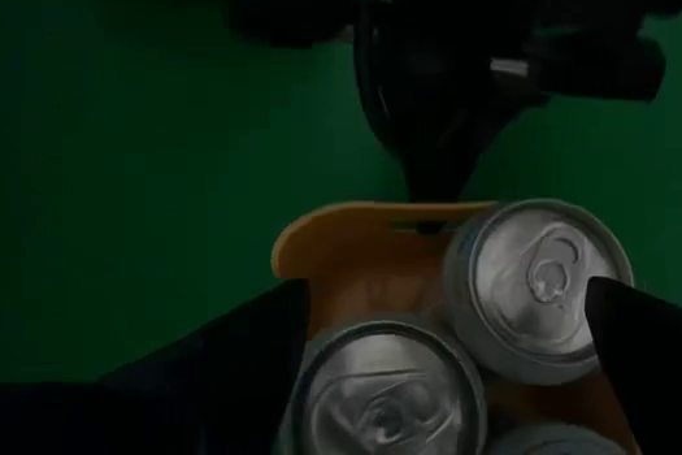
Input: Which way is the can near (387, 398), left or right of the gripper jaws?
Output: Left for the can near (387, 398).
